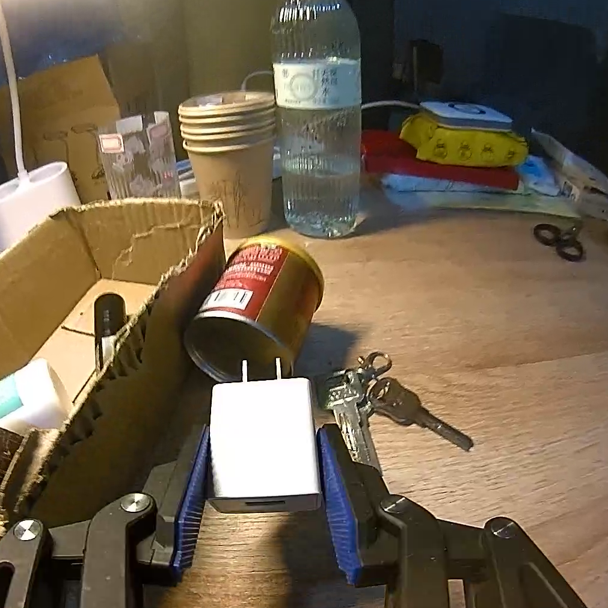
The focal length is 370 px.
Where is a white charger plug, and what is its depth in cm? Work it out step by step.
Location: (260, 427)
Endpoints: (210, 437), (314, 434)
Span in pixels = sqrt((314 - 210)**2 + (437 - 434)**2) = 104 px
Physical span ~ 3.3 cm
Depth = focal length * physical span / span in pixels = 370 * 3.3 / 104 = 11.7 cm
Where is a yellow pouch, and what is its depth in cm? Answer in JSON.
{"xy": [441, 145], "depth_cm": 30.1}
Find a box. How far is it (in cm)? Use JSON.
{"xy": [153, 245], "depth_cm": 23.1}
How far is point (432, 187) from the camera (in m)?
0.339
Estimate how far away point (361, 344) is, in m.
0.208
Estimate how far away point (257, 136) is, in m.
0.235
